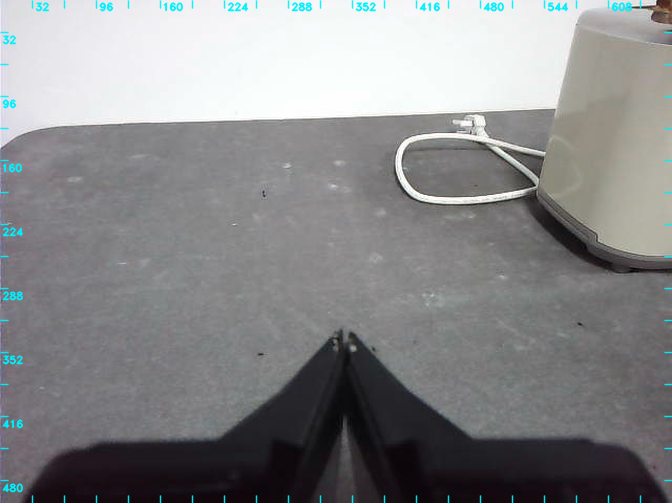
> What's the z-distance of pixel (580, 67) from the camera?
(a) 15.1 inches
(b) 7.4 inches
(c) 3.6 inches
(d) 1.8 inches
(a)
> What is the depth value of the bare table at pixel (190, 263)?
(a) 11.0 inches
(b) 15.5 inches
(b)
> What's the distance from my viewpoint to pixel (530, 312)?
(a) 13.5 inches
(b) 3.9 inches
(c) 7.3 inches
(a)
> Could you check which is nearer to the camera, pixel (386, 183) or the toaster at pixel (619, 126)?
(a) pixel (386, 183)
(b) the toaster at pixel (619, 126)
(b)
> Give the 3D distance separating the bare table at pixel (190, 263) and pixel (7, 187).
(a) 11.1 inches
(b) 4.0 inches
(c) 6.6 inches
(a)
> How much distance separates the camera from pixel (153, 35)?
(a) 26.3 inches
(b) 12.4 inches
(a)
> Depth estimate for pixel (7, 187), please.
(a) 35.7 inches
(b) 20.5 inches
(b)
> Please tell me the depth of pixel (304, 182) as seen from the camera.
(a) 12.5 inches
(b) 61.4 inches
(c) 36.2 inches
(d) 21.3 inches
(d)
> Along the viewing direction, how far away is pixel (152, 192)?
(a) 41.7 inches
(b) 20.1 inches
(b)
